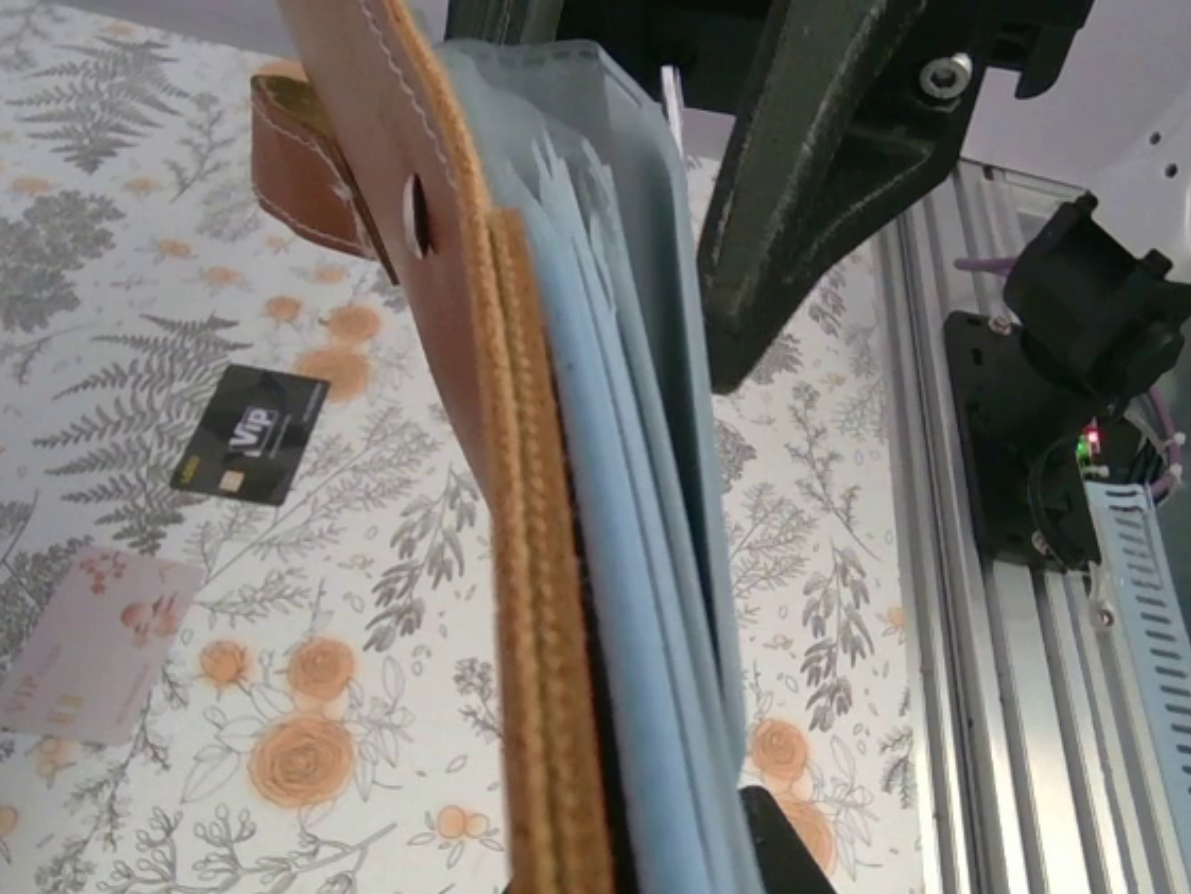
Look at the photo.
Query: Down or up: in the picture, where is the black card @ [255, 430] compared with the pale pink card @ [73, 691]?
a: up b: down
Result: a
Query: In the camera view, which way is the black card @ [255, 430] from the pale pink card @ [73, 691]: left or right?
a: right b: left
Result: a
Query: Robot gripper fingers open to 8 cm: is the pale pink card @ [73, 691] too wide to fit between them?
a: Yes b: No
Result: b
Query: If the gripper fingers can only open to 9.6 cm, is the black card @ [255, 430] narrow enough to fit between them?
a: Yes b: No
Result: a
